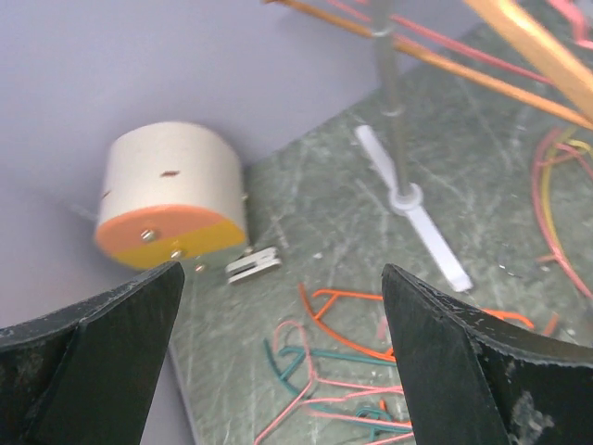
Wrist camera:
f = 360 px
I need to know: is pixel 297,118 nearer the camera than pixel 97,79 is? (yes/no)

No

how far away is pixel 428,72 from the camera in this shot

About 30.2 inches.

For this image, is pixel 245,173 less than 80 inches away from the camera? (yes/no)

Yes

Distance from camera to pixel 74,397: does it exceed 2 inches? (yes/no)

Yes

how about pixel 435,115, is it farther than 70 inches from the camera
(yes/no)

No

